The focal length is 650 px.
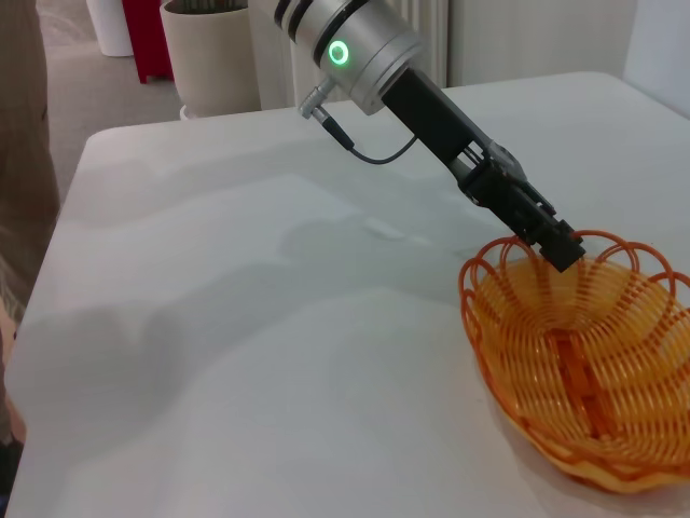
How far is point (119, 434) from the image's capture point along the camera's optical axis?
1.115 feet

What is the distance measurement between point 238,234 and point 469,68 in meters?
1.093

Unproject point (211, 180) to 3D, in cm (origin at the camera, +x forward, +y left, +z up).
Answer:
(58.0, 12.4, 7.1)

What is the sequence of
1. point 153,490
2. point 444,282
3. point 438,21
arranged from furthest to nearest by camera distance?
1. point 438,21
2. point 444,282
3. point 153,490

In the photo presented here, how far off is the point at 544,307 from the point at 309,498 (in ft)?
0.584

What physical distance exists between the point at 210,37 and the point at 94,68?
3.426 feet

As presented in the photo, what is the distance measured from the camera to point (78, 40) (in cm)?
291.4

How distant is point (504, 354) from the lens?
1.189 feet

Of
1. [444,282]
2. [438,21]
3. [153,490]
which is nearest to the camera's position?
[153,490]

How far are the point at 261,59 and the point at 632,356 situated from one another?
153.0cm

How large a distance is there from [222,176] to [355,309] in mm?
234

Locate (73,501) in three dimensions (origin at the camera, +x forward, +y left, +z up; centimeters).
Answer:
(30.7, 13.0, -11.2)

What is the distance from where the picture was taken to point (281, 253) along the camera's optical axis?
1.556ft

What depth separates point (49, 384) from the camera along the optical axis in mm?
374

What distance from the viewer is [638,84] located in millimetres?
718

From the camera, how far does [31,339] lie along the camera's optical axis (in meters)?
0.409

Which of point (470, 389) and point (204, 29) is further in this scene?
point (204, 29)

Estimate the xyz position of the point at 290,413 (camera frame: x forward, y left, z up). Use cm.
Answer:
(34.5, 3.2, -8.1)

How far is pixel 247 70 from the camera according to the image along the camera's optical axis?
1.806 m

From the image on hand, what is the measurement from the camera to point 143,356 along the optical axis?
0.389 m

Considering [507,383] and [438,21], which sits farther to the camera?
[438,21]

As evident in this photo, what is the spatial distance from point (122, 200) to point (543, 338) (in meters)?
0.368
